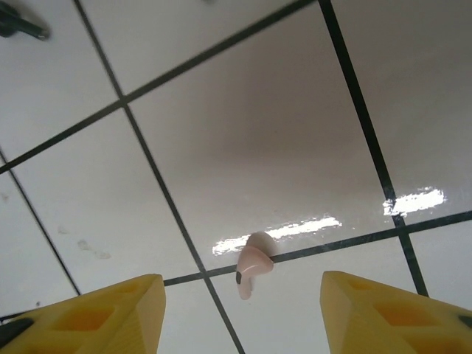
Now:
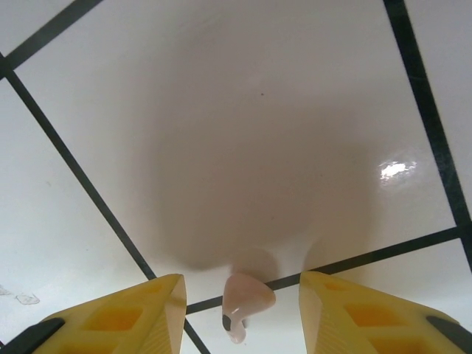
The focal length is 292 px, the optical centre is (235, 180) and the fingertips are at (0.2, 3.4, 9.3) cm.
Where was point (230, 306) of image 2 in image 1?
[242, 266]
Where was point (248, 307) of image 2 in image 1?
[254, 269]
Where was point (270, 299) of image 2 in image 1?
[270, 265]
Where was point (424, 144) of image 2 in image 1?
[372, 168]
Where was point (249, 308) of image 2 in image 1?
[255, 270]
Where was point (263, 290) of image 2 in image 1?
[266, 258]
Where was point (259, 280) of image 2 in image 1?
[264, 252]
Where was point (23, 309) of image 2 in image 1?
[98, 261]
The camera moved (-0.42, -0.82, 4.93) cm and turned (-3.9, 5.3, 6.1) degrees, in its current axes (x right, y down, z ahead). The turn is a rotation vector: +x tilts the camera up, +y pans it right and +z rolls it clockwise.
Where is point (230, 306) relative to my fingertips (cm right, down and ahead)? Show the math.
Same point in image 1: (242, 266)
Lens distortion: small
Without the rotation = (242, 266) rotated by (3.9, -5.3, -6.1) degrees = (223, 245)
Shift in y = 245 - 306 = -61 px
Pixels from centre = 245 - 180 = 65 px
Depth = (focal length * move down - pixels from centre * move ahead) / shift = (292 * (-0.82) - 65 * 4.93) / (-61) = (-239.44 - 320.45) / (-61) = -559.89 / (-61) = 9.2 cm
Right of the camera = (x - centre x) * depth / focal length = (230 - 235) * 9.2 / 292 = -0.2 cm
Down from the camera = (y - centre y) * depth / focal length = (306 - 180) * 9.2 / 292 = 4.0 cm
From the fingertips = (right, down, depth) - fingertips = (-0.2, 4.0, 9.2) - (0.2, 3.4, 9.3) = (-0.4, 0.6, -0.1) cm
Between the fingers? yes
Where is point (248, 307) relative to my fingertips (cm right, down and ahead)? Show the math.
Same point in image 1: (254, 269)
Lens distortion: small
Without the rotation = (254, 269) rotated by (3.9, -5.3, -6.1) degrees = (235, 246)
Shift in y = 246 - 307 = -61 px
Pixels from centre = 246 - 180 = 66 px
Depth = (focal length * move down - pixels from centre * move ahead) / shift = (292 * (-0.82) - 66 * 4.93) / (-61) = (-239.44 - 325.38) / (-61) = -564.82 / (-61) = 9.3 cm
Right of the camera = (x - centre x) * depth / focal length = (248 - 235) * 9.3 / 292 = 0.4 cm
Down from the camera = (y - centre y) * depth / focal length = (307 - 180) * 9.3 / 292 = 4.0 cm
From the fingertips = (right, down, depth) - fingertips = (0.4, 4.0, 9.3) - (0.2, 3.4, 9.3) = (0.2, 0.6, 0.0) cm
Between the fingers? yes
